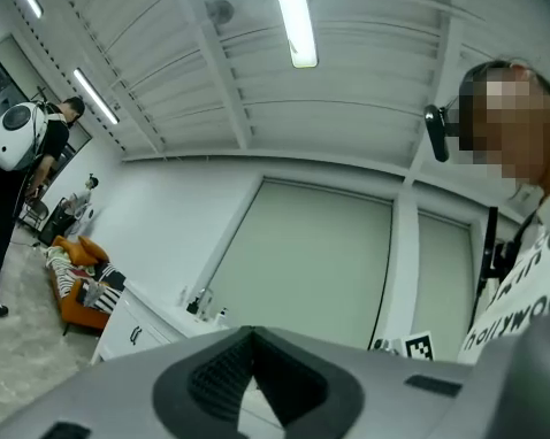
(1) dist pixel (348, 97) to pixel (143, 181), in metres? Round it. Tell me briefly.
Solution: Around 3.4 meters, point to point.
(2) Say whether pixel (270, 257) sits closer to the lens than the white wall at (165, 207) does. True or false?
Solution: true
